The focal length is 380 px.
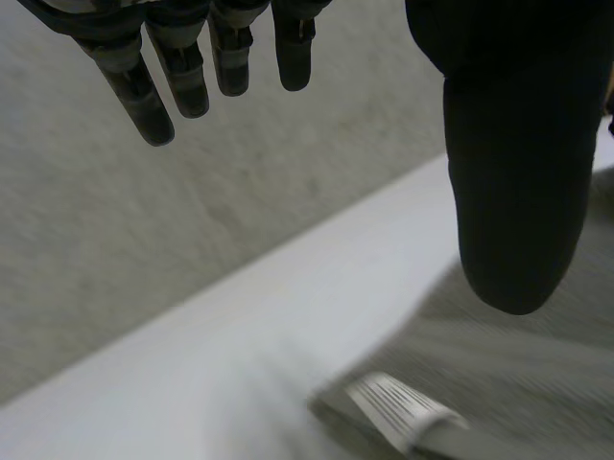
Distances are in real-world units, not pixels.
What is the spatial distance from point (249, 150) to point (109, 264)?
29.5 cm

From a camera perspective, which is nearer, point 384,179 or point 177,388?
point 177,388

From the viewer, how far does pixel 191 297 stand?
64.2 cm

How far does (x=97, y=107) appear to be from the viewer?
0.555m

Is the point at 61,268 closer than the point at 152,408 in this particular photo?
No

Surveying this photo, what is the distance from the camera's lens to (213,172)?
64.1cm

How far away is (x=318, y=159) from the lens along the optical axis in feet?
2.392

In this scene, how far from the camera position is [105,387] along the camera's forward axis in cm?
49.7

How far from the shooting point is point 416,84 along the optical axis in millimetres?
819

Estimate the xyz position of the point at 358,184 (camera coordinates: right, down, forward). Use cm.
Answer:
(10.4, -10.1, 77.7)

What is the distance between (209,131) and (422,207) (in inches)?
15.29

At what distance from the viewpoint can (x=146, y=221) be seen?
1.971 ft

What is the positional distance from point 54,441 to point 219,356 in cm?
20.7

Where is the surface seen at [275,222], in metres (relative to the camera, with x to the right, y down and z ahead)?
(-0.060, -0.019, 0.702)

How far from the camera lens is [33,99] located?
0.519 meters

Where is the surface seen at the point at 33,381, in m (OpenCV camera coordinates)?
(-0.405, 0.220, 0.550)

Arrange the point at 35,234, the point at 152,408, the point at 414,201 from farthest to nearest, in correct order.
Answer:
the point at 414,201 → the point at 35,234 → the point at 152,408

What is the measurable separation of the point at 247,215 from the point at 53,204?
293mm

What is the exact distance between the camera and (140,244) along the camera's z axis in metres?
0.600

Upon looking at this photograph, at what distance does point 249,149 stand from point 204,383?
15.67 inches

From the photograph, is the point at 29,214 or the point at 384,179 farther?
the point at 384,179

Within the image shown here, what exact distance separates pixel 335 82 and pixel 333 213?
9.98 inches

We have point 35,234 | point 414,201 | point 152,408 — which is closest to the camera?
point 152,408
